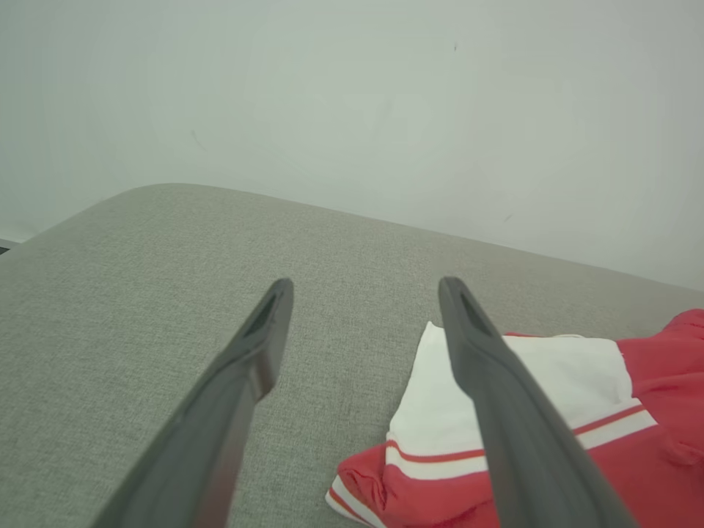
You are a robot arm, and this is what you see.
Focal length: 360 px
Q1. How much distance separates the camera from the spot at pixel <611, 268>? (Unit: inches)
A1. approx. 27.4in

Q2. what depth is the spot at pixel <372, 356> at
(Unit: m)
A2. approx. 0.258m

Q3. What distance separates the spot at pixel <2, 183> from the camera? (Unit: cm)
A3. approx. 71.0cm

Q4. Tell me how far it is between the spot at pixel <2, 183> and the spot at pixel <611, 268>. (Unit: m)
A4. approx. 1.249m

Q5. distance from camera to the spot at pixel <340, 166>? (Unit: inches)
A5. approx. 25.6in

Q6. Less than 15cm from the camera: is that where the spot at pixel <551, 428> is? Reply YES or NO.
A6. YES

